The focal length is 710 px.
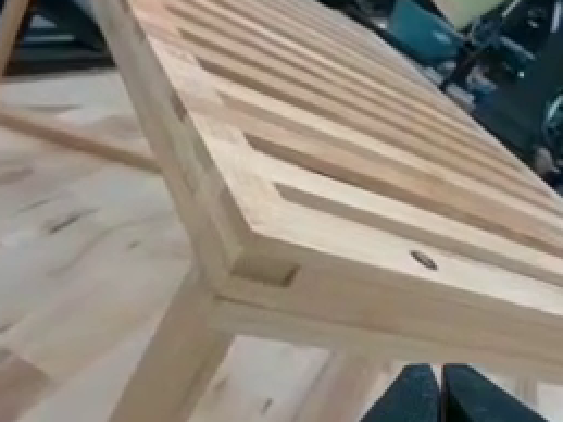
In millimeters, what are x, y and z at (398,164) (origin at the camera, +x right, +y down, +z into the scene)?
(43, -17, 254)

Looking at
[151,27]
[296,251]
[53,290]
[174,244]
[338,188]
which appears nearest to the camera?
[296,251]

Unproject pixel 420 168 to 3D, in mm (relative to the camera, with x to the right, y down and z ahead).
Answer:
(54, -16, 269)

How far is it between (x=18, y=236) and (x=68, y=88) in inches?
9.32

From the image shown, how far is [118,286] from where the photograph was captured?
41.4 centimetres

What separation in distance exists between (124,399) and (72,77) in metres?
0.504

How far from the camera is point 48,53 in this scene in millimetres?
627

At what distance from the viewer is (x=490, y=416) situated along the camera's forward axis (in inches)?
3.19

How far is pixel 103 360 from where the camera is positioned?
35.4 centimetres

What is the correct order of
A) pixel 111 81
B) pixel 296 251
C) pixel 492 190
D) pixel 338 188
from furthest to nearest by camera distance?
1. pixel 111 81
2. pixel 492 190
3. pixel 338 188
4. pixel 296 251

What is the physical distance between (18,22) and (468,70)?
1.765 m

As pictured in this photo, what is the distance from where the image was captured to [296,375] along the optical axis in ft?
1.386

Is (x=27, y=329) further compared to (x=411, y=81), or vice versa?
(x=411, y=81)

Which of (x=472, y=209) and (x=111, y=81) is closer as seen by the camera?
(x=472, y=209)

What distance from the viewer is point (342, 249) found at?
0.534 feet

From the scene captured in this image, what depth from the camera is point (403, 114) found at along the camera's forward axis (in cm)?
34.6

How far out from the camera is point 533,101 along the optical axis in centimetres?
72.8

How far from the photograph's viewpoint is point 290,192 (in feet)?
0.580

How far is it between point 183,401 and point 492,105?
0.644 metres

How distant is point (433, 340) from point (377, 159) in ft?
0.260

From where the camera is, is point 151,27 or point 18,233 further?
point 18,233

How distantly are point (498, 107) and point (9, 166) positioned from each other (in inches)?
19.23

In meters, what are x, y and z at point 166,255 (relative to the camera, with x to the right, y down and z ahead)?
(-0.073, 0.030, 0.468)
